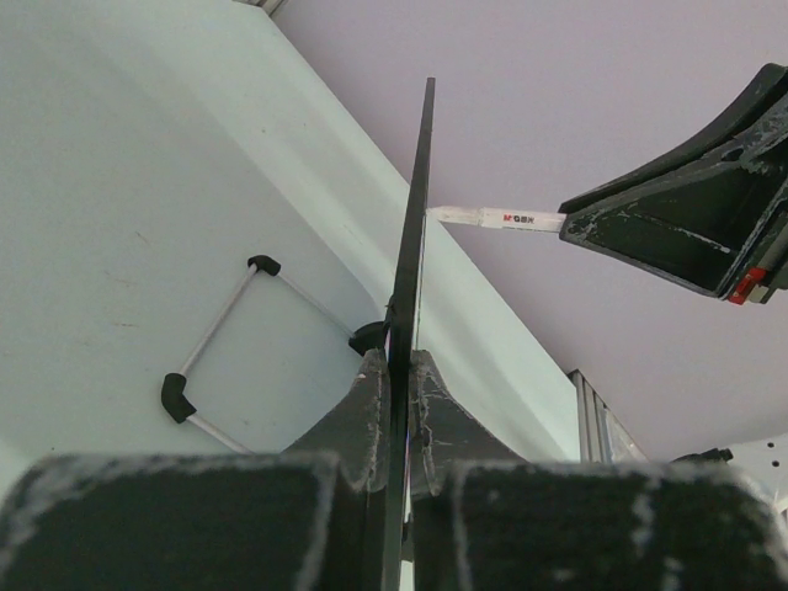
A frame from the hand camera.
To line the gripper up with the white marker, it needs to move 4.6 cm to the right.
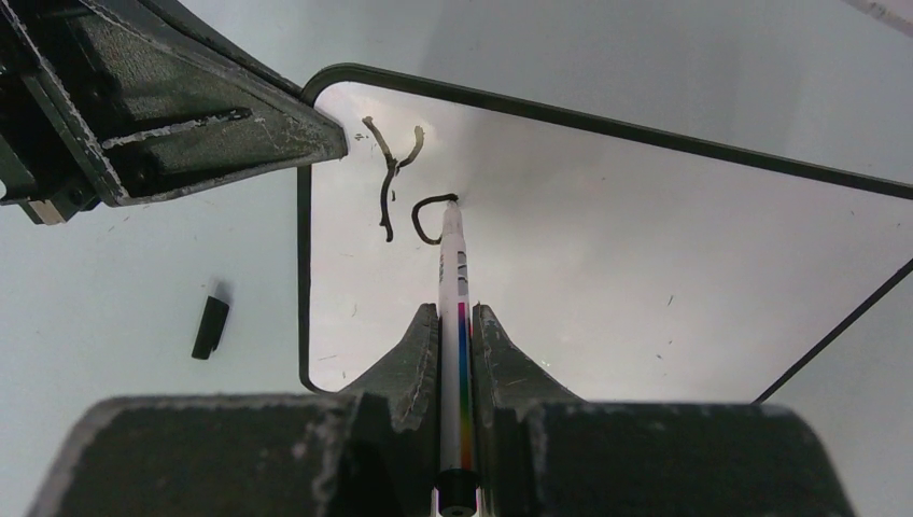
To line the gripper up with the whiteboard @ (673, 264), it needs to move 10.5 cm to the right.
